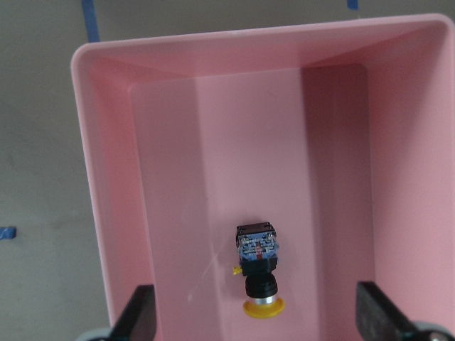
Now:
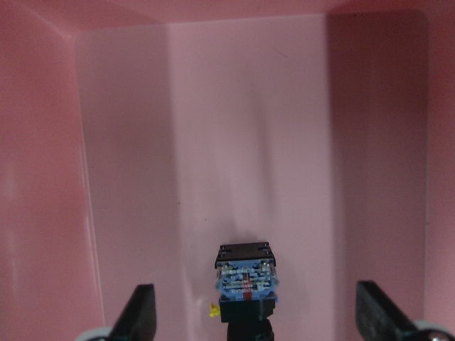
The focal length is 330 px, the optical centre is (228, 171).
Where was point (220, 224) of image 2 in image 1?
[236, 211]
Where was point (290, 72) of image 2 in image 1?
[278, 107]
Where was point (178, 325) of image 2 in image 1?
[209, 284]
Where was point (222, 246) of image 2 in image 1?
[238, 227]
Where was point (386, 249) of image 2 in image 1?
[347, 222]
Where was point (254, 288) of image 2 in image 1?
[264, 251]
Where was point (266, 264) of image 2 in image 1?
[270, 235]
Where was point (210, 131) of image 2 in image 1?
[226, 148]
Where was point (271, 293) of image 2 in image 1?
[274, 254]
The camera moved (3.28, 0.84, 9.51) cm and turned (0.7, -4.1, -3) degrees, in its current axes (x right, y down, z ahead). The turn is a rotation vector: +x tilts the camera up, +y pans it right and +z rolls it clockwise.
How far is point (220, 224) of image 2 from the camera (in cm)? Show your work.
Match in image 1: (236, 211)
Lens distortion: small
With the camera's turn undone = (236, 211) rotated by (-0.7, 4.1, 3) degrees = (258, 216)
Shift in x = 258 - 220 = 38 px
Pixels from centre = 258 - 228 = 30 px
Depth = (focal length · move right - pixels from centre · move ahead) / shift = (330 · 3.28 - 30 · 9.51) / 38 = (1082.4 - 285.3) / 38 = 797.1 / 38 = 21.0 cm
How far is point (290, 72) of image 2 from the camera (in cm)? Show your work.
Match in image 1: (278, 107)
Lens distortion: small
With the camera's turn undone = (278, 107) rotated by (-0.7, 4.1, 3) degrees = (306, 114)
Shift in y = 114 - 72 = 42 px
Pixels from centre = 114 - 171 = -57 px
Depth = (focal length · move down - pixels from centre · move ahead) / shift = (330 · 0.84 - (-57) · 9.51) / 42 = (277.2 - (-542.07)) / 42 = 819.27 / 42 = 19.5 cm
